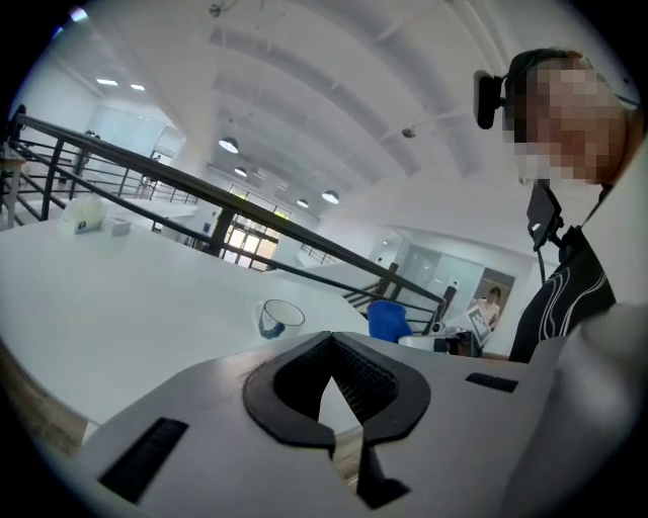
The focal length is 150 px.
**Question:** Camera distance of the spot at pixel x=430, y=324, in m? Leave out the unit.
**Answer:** 2.38

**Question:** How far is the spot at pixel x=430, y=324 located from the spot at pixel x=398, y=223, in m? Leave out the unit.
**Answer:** 2.59

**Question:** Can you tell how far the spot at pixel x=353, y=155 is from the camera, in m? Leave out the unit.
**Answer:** 4.16

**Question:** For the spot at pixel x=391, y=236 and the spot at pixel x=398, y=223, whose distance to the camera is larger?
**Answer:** spot at pixel x=391, y=236

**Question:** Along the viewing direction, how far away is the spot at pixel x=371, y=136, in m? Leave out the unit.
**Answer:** 3.17

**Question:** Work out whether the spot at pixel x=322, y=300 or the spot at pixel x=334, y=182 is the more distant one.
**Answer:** spot at pixel x=334, y=182

